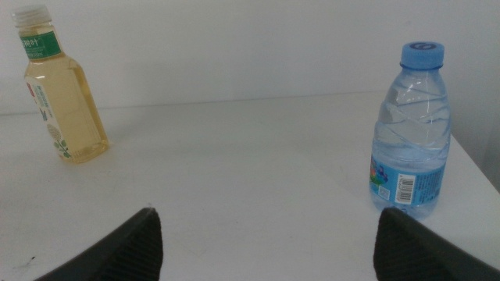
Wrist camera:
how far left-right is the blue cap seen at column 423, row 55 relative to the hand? Right 5.0 inches.
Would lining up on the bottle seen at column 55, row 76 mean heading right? No.
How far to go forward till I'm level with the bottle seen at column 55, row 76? Approximately 13.3 inches.
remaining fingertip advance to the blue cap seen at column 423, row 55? Approximately 7.1 inches.
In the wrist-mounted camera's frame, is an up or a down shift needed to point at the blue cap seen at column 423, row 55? Up.
